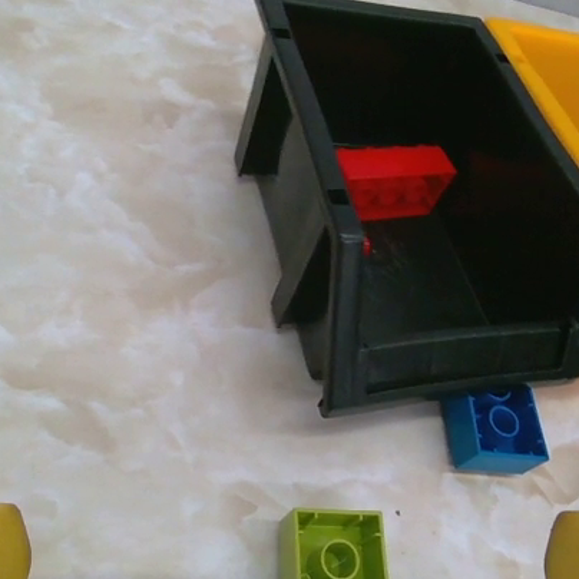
Pushing the black bin @ column 475, row 294 rightward: does that bring it nearer the image centre?
[A] yes
[B] no
=> [B]
Starting at the middle of the photo, does the path to the black bin @ column 475, row 294 head away from or towards the left border?
[A] away from
[B] towards
=> [A]
